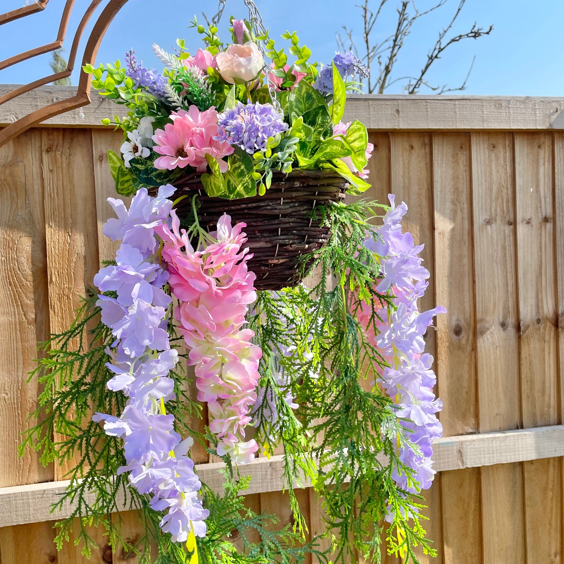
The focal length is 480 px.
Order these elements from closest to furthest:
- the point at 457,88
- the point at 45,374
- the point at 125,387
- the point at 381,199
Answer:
the point at 125,387 → the point at 45,374 → the point at 381,199 → the point at 457,88

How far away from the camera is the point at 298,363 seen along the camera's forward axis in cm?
104

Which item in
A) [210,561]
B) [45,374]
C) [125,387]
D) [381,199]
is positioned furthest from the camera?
[381,199]

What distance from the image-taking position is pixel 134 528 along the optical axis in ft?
3.88

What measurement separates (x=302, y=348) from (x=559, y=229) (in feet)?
3.41

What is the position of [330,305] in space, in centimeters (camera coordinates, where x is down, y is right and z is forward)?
(4, 7, 72)

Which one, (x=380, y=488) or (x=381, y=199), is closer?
(x=380, y=488)

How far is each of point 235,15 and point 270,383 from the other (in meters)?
0.63

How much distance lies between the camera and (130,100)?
0.68 metres

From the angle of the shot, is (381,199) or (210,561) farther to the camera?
(381,199)

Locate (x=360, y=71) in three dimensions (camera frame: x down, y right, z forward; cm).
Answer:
(-32, 12, 72)

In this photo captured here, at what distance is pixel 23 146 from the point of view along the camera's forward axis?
111 cm

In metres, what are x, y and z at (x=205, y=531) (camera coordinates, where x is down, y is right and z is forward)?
(0.32, -0.10, 0.62)

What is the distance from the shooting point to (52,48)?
2.47ft

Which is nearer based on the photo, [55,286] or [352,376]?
[352,376]

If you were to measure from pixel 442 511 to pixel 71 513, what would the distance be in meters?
1.00

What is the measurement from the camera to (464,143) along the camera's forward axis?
1.38 metres

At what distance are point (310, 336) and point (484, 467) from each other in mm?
767

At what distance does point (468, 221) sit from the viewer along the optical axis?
1.38 metres

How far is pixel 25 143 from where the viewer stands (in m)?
1.12

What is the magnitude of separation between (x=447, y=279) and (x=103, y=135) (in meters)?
0.99

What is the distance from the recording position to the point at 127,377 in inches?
21.9

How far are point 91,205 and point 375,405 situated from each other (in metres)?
0.80
